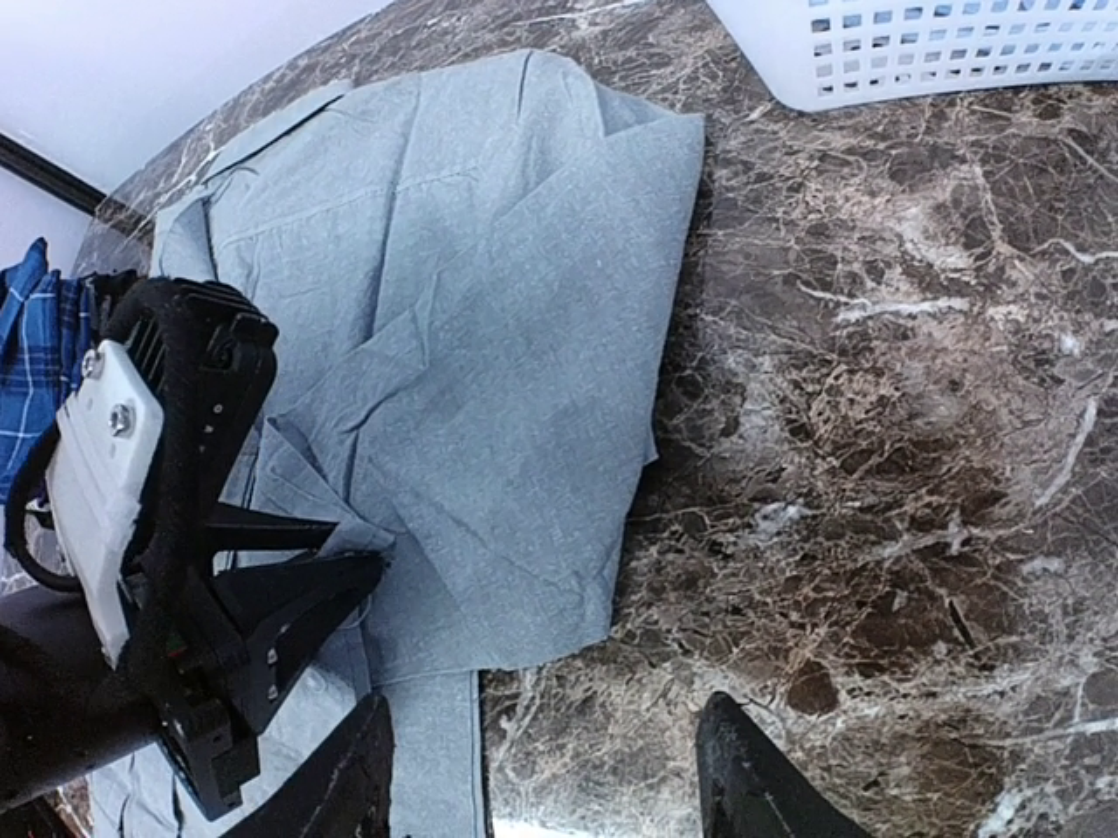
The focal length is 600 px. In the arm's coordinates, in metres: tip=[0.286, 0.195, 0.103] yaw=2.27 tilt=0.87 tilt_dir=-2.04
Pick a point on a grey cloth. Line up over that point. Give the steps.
Grey cloth: pixel (514, 400)
Spot straight below the gripper: (672, 673)
Gap right in the image ≈ -0.047 m
Gap up in the image ≈ 0.093 m
Image right, in the arm's axes = (cos(yaw), sin(yaw)) = (cos(2.27), sin(2.27)) = (-0.644, 0.765)
Image up, in the arm's axes = (-sin(yaw), cos(yaw)) = (-0.765, -0.644)
Move = gap right × image right + gap up × image up = -0.047 × (-0.644, 0.765) + 0.093 × (-0.765, -0.644) = (-0.041, -0.096) m
Goal = tip + move = (0.286, 0.195) + (-0.041, -0.096) = (0.245, 0.099) m
Distance to move = √((-0.041)² + (-0.096)²) = 0.104 m
Lined up before the move (within 0.02 m)? 0.104 ≥ 0.02, so no
